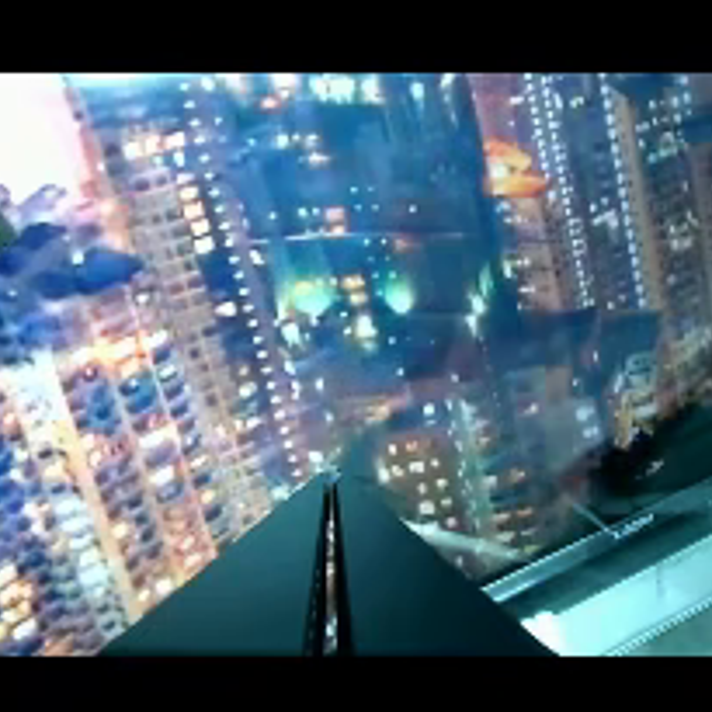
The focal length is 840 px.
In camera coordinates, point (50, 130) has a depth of 12.6 in.
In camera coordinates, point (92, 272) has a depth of 13.0 in.
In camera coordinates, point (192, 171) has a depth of 13.5 in.
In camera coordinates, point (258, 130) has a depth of 13.9 in.
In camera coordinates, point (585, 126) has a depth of 16.7 in.
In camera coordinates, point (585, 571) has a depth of 18.1 in.
